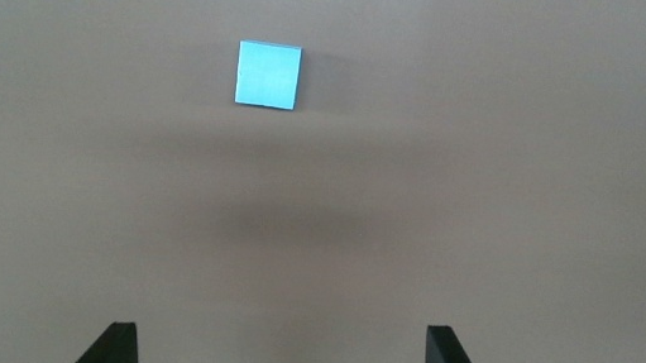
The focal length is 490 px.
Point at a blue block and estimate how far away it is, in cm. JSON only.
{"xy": [267, 65], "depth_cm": 49.0}
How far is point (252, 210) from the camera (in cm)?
57.2
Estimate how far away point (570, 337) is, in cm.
61.5
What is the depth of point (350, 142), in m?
0.554
